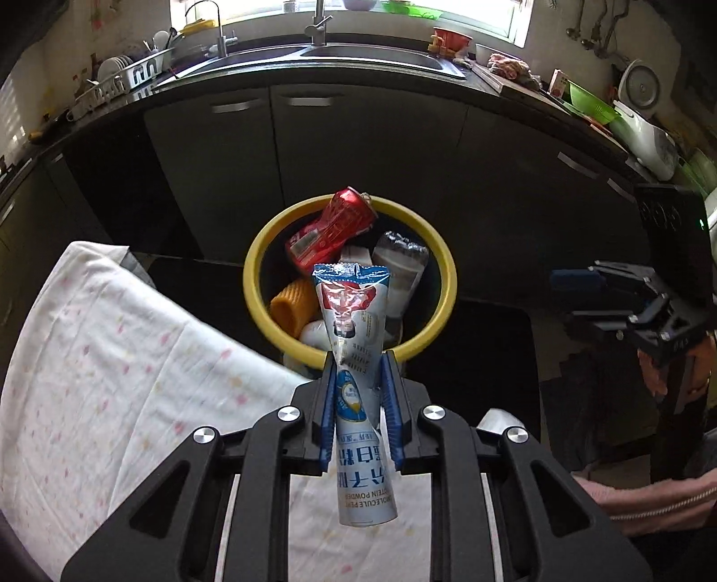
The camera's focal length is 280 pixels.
am i right that the surface at column 463, row 259 is further from camera than the surface at column 391, row 181
Return a boolean.
True

What's the depth of the surface at column 269, row 83 in this frame in centimetres? Round it. Write numbers in words.
Forty-two centimetres.

Give the 3D distance separating the surface at column 391, row 181 and the surface at column 192, row 397. Measure in centimetres. Round it. Write numbers in words.
Sixty centimetres.

